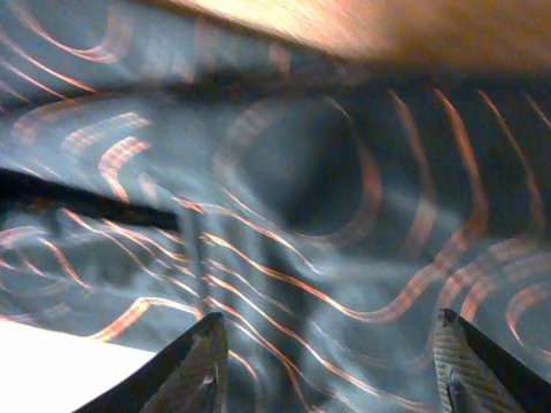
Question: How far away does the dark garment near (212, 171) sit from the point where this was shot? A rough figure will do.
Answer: 5 inches

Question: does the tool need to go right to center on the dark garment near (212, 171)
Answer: no

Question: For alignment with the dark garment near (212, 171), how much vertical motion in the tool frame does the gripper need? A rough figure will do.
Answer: 1 inch up

